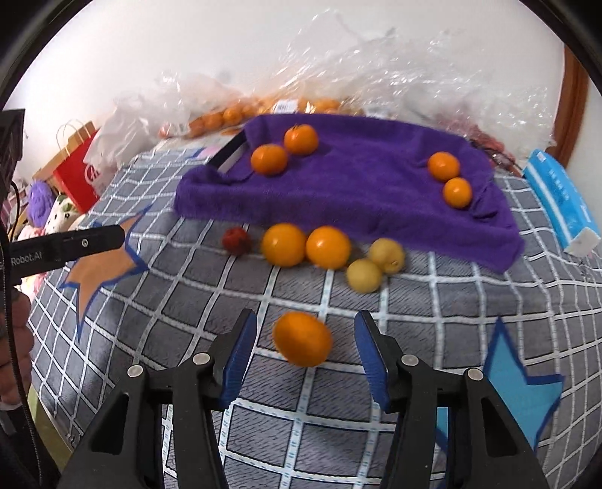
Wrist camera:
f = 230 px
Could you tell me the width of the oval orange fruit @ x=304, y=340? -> Something like 3.5cm.
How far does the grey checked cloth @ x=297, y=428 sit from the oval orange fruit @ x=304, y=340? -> It's about 5.4cm.
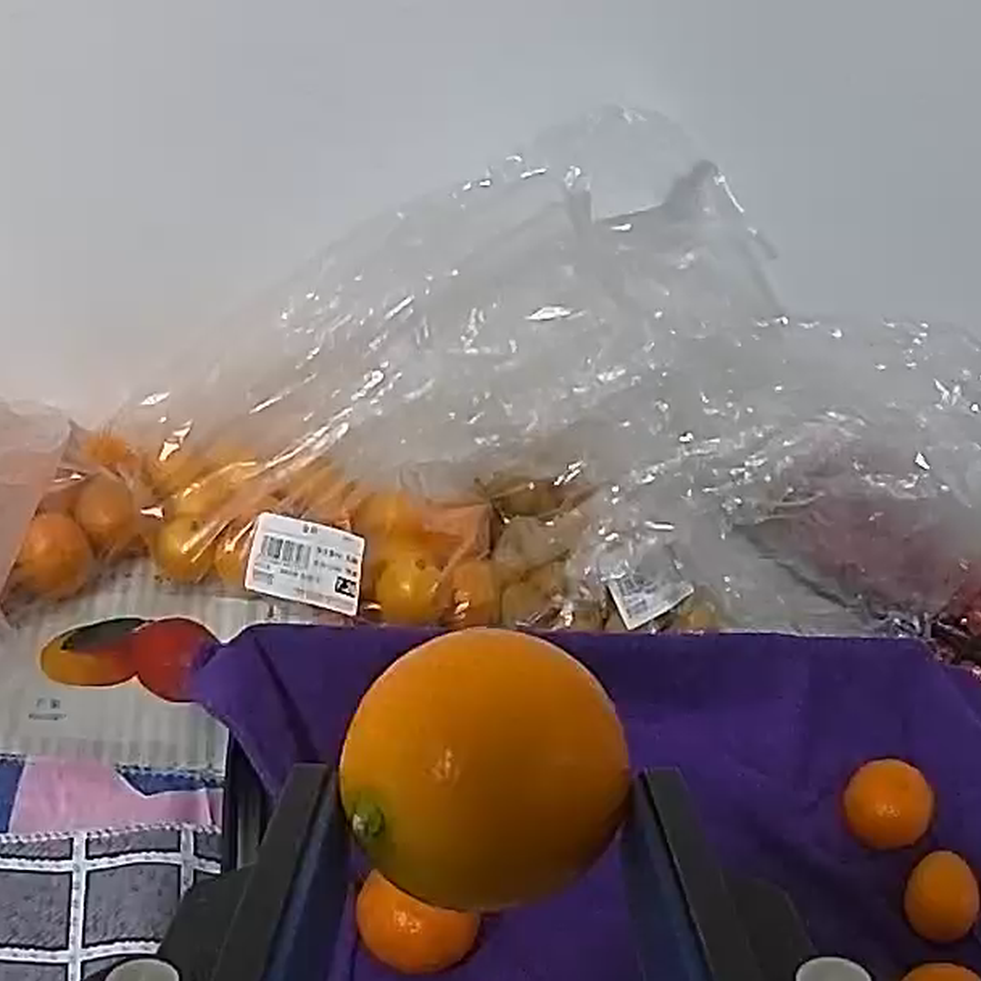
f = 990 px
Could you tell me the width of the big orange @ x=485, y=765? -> Something like 3.3cm.
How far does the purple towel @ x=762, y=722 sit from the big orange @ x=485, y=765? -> It's about 35.2cm.
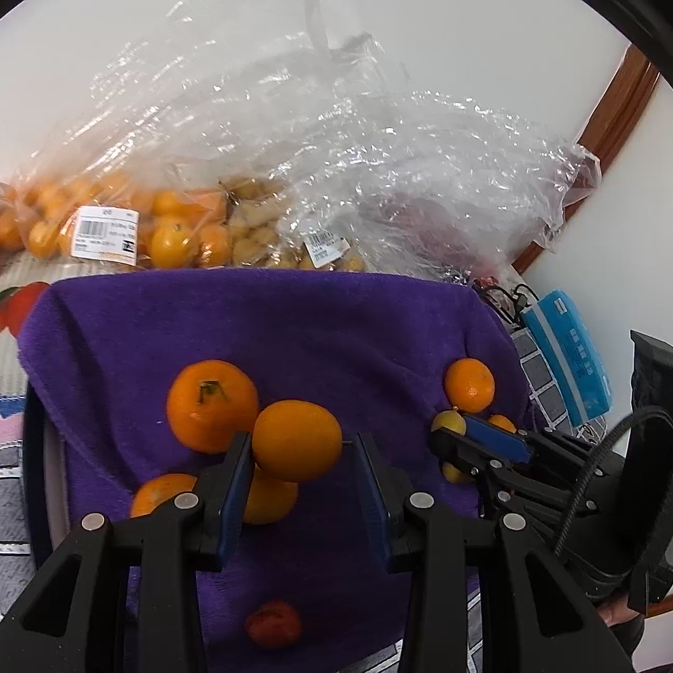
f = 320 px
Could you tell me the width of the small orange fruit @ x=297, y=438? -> Something like 3.1cm.
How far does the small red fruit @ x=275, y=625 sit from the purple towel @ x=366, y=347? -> It's about 17.4cm.
